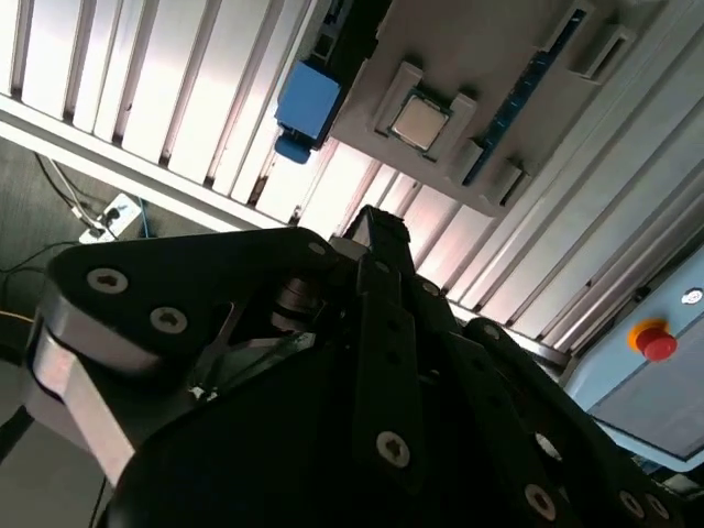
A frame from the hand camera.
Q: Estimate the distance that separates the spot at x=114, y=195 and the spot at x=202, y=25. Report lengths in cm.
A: 112.4 centimetres
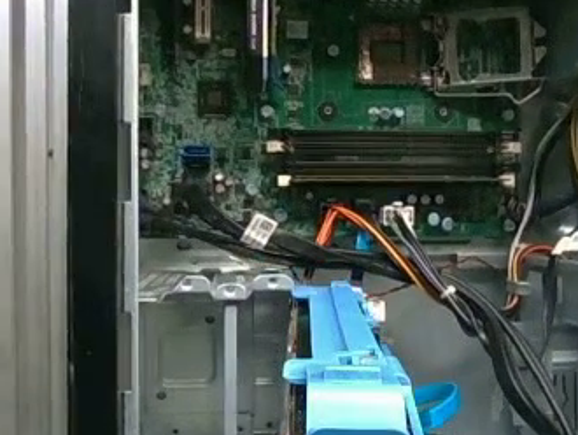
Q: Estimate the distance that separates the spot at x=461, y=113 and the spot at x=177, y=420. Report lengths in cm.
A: 26.7 centimetres
